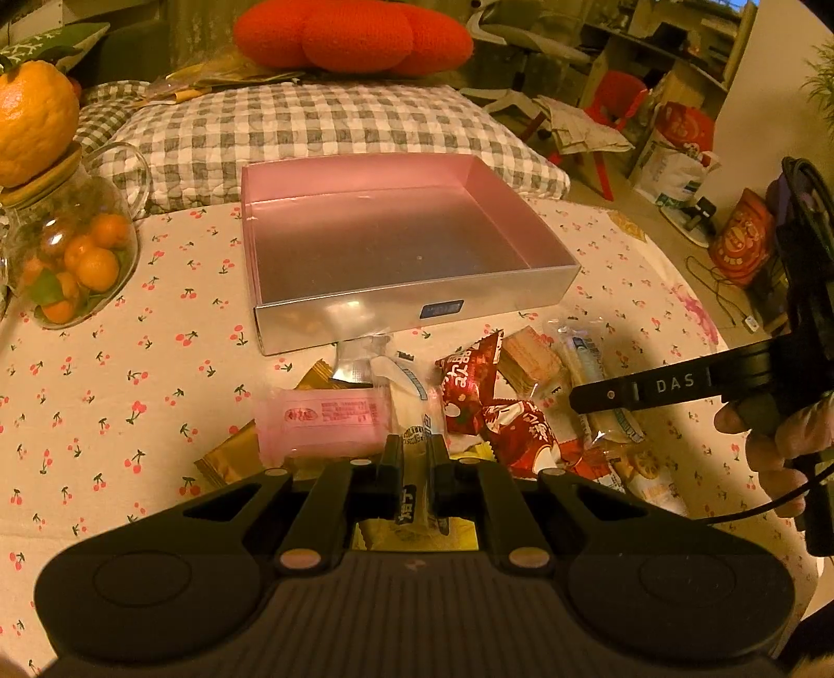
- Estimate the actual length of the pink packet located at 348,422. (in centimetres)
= 7.0
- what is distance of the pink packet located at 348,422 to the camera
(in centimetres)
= 19.3
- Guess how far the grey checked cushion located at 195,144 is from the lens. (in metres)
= 0.305
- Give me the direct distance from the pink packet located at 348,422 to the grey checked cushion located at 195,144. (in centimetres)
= 33.0
